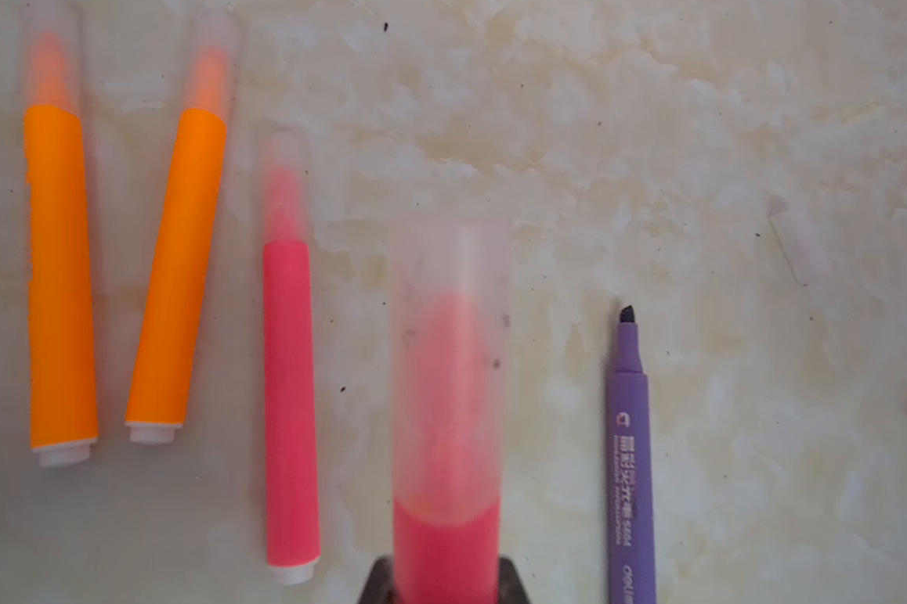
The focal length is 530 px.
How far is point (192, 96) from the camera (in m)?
0.18
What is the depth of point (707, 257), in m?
0.25
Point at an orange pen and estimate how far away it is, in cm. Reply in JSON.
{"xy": [179, 264], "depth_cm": 16.2}
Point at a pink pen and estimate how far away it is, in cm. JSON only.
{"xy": [294, 551], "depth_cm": 15.5}
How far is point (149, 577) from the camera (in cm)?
15.3
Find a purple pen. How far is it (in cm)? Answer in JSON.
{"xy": [628, 428], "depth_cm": 20.1}
